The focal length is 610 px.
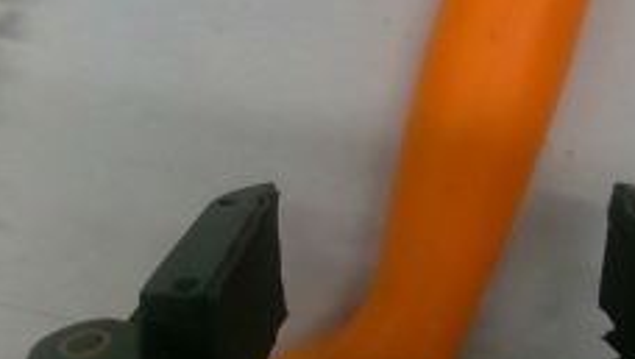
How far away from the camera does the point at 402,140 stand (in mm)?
109

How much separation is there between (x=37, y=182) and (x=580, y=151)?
0.107 m

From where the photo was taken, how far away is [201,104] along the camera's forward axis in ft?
0.400

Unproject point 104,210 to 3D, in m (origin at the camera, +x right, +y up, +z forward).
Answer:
(-0.042, -0.006, 0.127)

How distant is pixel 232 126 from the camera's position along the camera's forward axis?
121mm

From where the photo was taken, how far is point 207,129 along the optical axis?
122mm

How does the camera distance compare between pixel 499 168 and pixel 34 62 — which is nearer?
pixel 499 168

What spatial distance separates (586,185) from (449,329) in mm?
38

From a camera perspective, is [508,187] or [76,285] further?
[76,285]

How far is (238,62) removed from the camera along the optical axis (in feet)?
0.394

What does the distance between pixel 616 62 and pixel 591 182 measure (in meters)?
0.023

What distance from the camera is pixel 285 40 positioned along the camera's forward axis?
0.118 m

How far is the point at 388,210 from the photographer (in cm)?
11.0

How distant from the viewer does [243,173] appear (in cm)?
12.2

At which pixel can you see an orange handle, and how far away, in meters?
(483, 112), 0.099 meters

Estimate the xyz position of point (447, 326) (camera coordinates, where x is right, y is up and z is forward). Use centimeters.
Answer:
(2.3, -2.6, 10.6)

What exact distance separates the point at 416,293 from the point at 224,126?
0.162 ft
